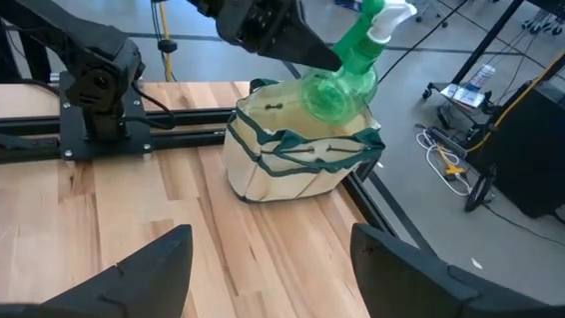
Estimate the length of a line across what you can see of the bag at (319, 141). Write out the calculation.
Actual size ≈ 20.3 cm
Edge pixels: (225, 139), (383, 143)
Apparent size = √((383 - 225)² + (143 - 139)²) = 158 px
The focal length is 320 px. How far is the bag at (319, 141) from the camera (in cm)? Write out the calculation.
Distance = focal length · actual size / apparent size = 320 · 20.3 / 158 = 41.1 cm
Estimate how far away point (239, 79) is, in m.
2.33
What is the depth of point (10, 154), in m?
0.43
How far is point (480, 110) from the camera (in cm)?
245.8
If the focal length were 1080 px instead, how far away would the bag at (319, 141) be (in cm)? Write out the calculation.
Distance = focal length · actual size / apparent size = 1080 · 20.3 / 158 = 138.8 cm
